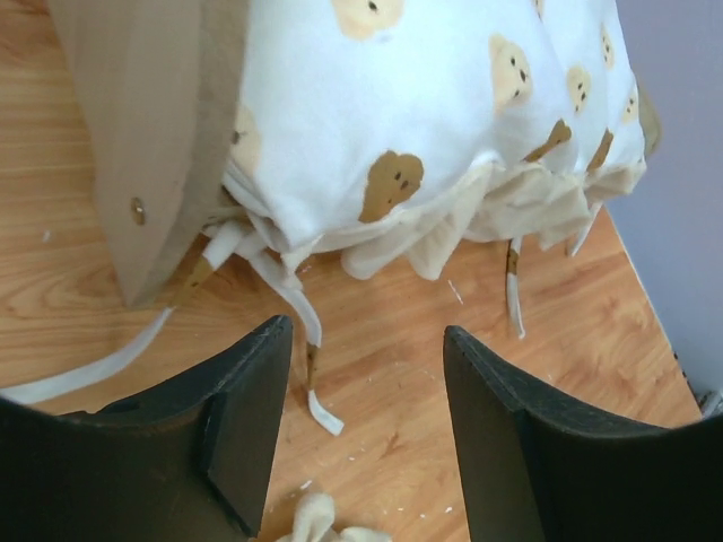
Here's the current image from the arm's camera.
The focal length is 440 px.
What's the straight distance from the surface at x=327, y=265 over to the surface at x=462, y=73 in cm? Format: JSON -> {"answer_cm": 19.3}
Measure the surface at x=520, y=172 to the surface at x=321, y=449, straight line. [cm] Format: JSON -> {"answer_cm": 23.4}
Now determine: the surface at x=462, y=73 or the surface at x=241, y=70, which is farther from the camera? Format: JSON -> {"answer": "surface at x=462, y=73"}
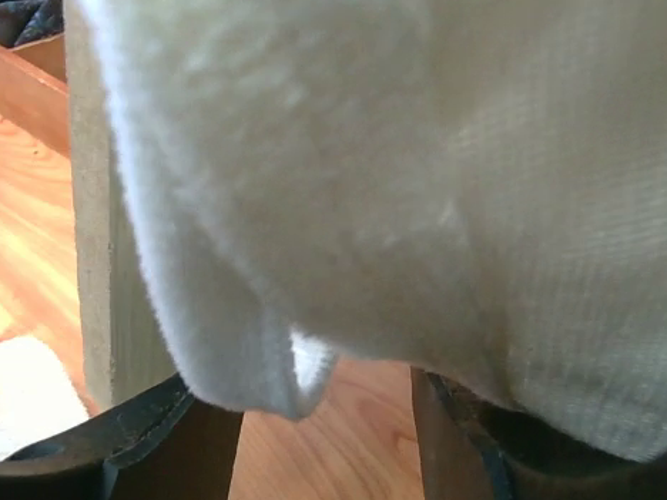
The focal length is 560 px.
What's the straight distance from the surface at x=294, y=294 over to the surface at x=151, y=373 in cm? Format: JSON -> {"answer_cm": 7.7}
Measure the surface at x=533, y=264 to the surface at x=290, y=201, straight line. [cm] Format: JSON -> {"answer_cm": 3.1}
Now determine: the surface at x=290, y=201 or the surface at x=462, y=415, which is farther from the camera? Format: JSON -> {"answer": "surface at x=462, y=415"}
